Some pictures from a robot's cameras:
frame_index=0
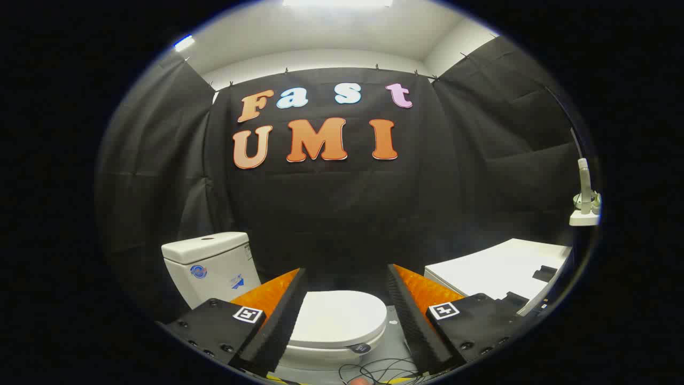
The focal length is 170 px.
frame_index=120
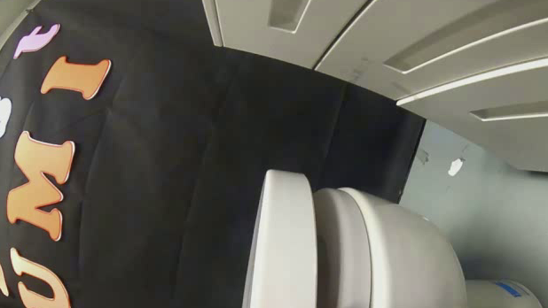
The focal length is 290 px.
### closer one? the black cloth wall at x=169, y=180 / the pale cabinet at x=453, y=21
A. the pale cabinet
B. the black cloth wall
A

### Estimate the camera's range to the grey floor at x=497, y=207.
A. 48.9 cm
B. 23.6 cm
A

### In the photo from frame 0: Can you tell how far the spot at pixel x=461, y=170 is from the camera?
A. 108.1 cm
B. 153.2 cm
A

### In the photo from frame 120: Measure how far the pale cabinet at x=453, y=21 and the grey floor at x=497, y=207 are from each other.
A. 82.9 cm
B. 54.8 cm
B

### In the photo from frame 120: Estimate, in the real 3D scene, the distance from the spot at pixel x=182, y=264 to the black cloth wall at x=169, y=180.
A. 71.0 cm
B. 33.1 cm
B

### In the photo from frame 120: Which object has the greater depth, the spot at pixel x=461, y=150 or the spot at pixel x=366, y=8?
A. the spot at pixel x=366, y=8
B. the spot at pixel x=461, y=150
B

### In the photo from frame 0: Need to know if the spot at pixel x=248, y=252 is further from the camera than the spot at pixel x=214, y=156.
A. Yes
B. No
B

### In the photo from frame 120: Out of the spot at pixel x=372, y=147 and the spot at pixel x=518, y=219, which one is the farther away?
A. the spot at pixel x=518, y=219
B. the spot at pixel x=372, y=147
B

